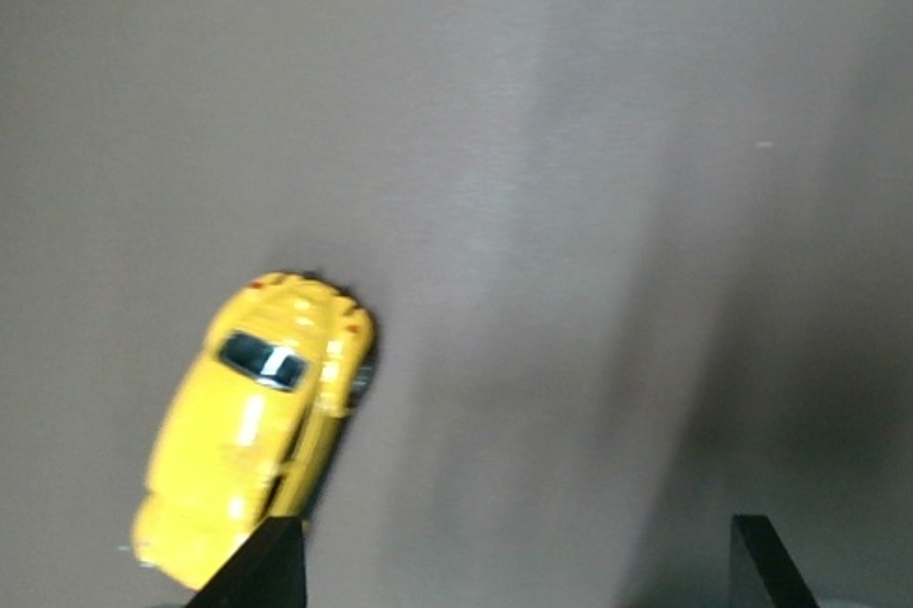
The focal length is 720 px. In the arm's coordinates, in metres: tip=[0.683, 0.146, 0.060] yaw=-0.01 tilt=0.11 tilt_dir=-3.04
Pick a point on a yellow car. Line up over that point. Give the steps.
Yellow car: pixel (271, 388)
Where the gripper would land: (557, 426)
Offset right in the picture ~ -0.080 m
Offset up in the picture ~ 0.020 m
Picture right, in the arm's axes = (cos(yaw), sin(yaw)) = (cos(-0.01), sin(-0.01)) = (1.000, -0.010)
Picture up, in the arm's axes = (-sin(yaw), cos(yaw)) = (0.010, 1.000)
Move = offset right * picture right + offset up * picture up = -0.080 * (1.000, -0.010) + 0.020 * (0.010, 1.000) = (-0.080, 0.021) m
Target = tip + move = (0.683, 0.146) + (-0.080, 0.021) = (0.603, 0.167) m
Distance to move = sqrt((-0.080)**2 + 0.021**2) = 0.083 m
Lined up to begin with (within 0.02 m)? 0.083 >= 0.02, so no
